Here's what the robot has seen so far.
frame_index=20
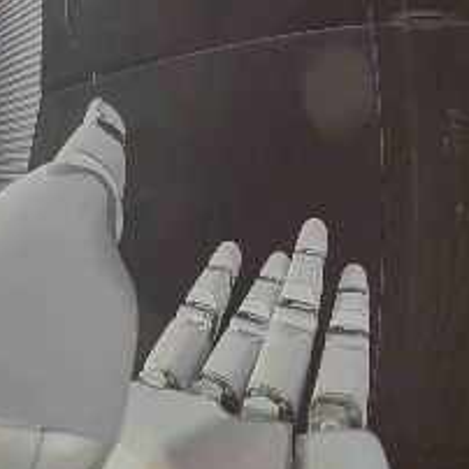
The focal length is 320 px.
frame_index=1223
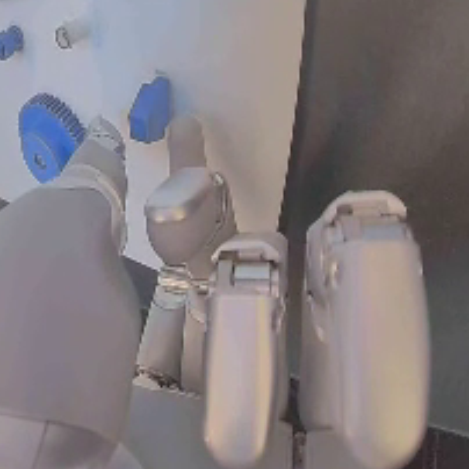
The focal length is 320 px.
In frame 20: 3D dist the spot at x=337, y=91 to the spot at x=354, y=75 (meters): 0.04
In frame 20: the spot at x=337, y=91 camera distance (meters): 0.59
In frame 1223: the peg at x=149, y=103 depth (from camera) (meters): 0.12
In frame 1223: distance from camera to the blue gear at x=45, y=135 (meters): 0.16
